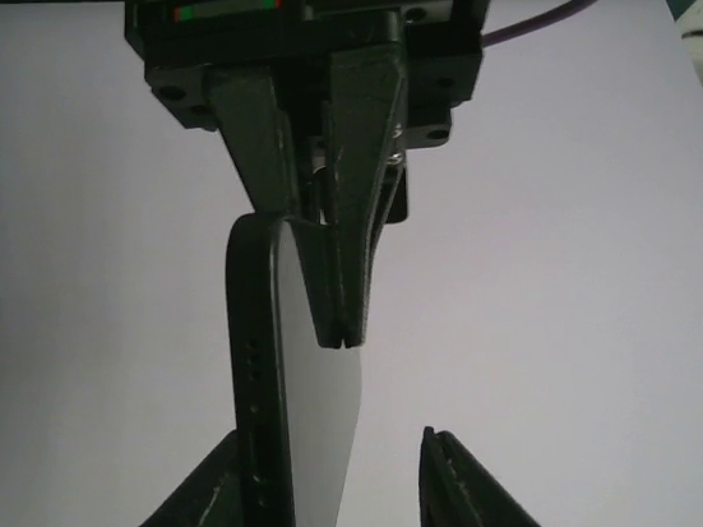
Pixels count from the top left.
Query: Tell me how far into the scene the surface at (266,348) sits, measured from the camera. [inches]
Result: about 3.1 inches
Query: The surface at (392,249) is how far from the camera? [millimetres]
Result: about 558 millimetres
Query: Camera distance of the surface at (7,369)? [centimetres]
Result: about 47.5 centimetres
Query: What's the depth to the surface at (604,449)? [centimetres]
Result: about 51.4 centimetres
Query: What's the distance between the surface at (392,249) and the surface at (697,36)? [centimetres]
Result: about 54.1 centimetres
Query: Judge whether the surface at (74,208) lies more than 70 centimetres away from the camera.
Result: no
